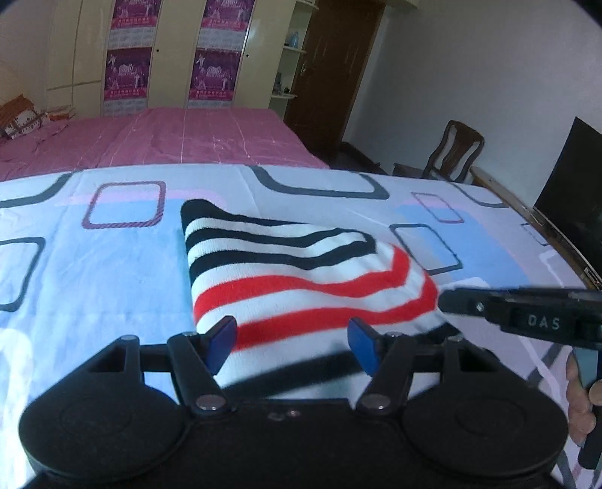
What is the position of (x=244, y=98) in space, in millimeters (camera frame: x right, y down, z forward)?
(-434, -1303, 2108)

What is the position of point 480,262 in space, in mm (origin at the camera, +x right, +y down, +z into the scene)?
(329, 24, 405)

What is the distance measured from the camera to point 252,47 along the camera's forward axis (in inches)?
71.67

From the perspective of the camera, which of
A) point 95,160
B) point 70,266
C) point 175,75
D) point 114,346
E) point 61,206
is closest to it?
point 114,346

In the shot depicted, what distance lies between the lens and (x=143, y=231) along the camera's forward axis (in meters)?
0.281

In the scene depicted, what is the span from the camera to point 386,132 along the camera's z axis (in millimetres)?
2593

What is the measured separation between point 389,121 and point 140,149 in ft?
7.995

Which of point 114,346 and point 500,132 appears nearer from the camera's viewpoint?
point 114,346

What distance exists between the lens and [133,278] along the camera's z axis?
22.6cm

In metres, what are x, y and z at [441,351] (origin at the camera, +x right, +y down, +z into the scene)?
(0.052, 0.036, 0.082)

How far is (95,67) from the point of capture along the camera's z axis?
1341 millimetres

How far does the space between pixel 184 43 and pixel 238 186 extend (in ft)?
6.721

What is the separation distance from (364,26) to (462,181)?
207.9cm

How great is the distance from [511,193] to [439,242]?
1661 millimetres

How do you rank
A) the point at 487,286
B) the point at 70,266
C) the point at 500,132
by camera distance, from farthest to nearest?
the point at 500,132 → the point at 487,286 → the point at 70,266

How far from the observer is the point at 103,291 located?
0.204 metres

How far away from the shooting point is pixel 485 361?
0.223 ft

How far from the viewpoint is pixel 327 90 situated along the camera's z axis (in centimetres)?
268.5

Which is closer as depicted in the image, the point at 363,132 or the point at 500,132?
the point at 500,132

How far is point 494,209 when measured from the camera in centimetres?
63.8

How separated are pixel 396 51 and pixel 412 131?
994 millimetres

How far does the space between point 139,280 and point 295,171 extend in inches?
14.14

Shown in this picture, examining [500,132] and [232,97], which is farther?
[232,97]
